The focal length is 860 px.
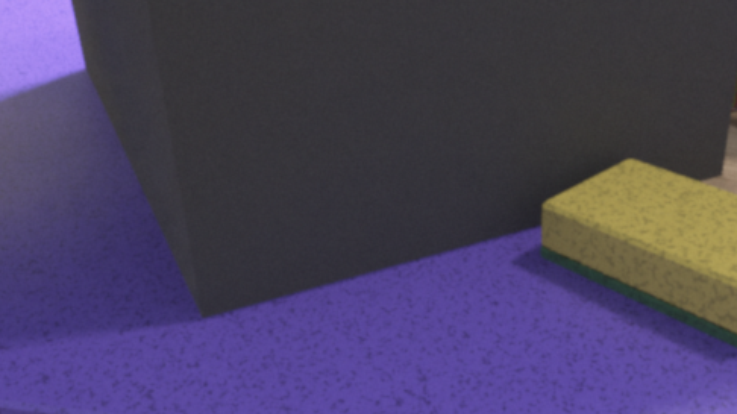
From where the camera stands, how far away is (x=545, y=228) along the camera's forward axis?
403 mm

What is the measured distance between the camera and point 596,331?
35.9 centimetres

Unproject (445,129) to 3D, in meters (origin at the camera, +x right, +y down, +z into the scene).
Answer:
(0.036, -0.036, 0.394)

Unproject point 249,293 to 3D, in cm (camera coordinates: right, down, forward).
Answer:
(-5.2, 3.8, 39.0)

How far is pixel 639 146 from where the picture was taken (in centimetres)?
44.6

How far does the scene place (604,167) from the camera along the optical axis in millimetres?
442

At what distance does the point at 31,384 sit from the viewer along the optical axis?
1.166ft

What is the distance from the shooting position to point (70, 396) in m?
0.347

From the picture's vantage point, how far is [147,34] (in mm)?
340

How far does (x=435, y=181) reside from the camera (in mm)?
404

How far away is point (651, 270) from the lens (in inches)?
14.19
